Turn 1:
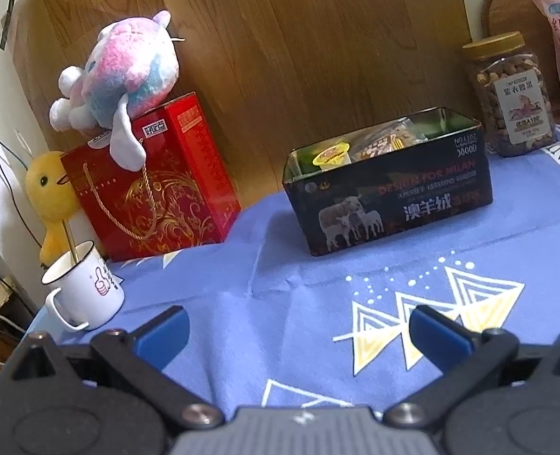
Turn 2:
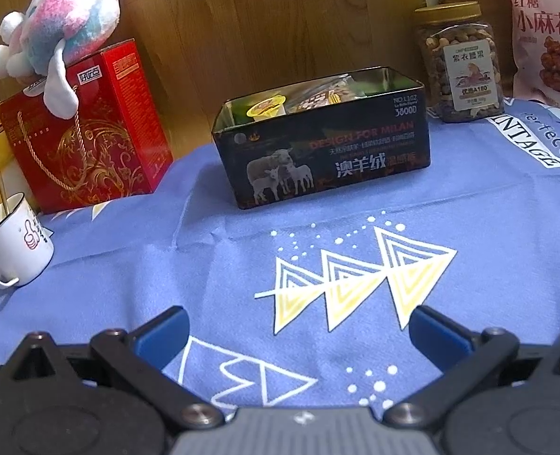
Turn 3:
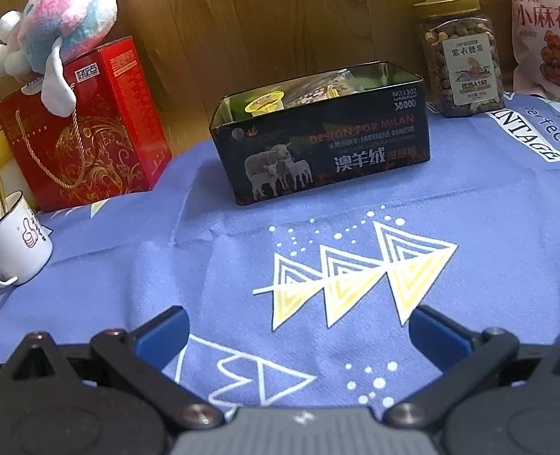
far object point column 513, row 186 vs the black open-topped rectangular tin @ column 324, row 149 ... the black open-topped rectangular tin @ column 324, row 149
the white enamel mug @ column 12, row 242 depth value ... 31.4 cm
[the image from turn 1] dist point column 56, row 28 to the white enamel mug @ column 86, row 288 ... 44.2 cm
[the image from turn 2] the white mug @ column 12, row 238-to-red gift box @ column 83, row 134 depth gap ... 6.8 cm
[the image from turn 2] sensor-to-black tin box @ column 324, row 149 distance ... 31.1 cm
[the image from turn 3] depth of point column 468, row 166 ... 29.2 cm
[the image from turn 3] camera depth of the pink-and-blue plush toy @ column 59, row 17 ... 27.5 cm
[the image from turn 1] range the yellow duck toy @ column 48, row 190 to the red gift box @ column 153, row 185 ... 19.3 cm
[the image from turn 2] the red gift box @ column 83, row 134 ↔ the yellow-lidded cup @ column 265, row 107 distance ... 23.3 cm
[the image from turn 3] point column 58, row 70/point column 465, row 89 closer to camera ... point column 58, row 70
